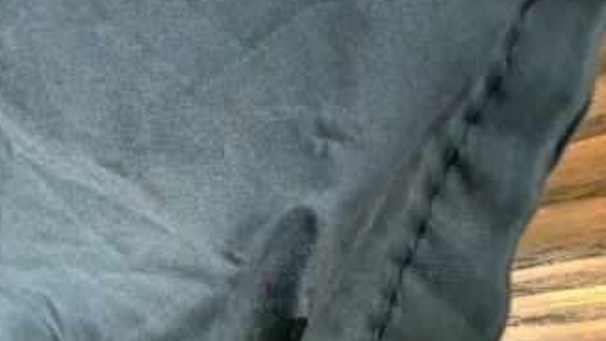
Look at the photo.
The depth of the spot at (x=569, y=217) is 76 mm.
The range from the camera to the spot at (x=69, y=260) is 128 mm.
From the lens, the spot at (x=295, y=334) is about 86 mm away.
